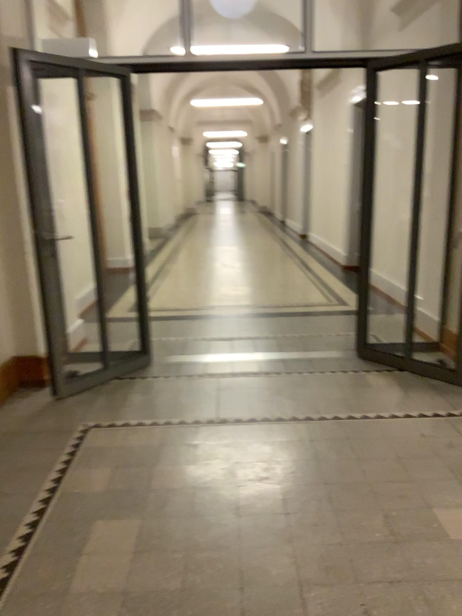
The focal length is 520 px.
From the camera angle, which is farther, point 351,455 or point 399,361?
point 399,361

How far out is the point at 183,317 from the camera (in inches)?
195

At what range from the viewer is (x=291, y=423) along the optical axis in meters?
2.91

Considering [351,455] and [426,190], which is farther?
[426,190]

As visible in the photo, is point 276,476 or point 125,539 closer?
point 125,539

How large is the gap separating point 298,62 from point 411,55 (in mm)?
798

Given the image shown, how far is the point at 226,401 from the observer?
3203 mm

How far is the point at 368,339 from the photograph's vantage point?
13.8 ft

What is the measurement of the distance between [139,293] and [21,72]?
167cm

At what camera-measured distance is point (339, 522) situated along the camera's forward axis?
2072mm

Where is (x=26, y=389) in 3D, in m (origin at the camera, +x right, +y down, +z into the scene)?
(-1.36, 0.59, 3.44)

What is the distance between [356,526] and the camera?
204cm

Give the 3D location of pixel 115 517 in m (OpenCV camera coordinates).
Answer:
(-0.48, 0.90, 2.15)

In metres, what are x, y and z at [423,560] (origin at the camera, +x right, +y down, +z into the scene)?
(0.70, 0.94, 1.86)

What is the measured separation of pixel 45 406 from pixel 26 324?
0.67m

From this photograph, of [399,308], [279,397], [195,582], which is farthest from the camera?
[399,308]

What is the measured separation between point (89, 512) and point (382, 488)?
50.3 inches

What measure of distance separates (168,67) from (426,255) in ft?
8.20

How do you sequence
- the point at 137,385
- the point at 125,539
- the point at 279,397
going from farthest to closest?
the point at 137,385
the point at 279,397
the point at 125,539

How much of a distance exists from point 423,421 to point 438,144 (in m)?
2.24

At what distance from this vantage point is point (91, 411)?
10.3ft

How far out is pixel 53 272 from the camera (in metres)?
3.17

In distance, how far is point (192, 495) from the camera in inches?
89.8
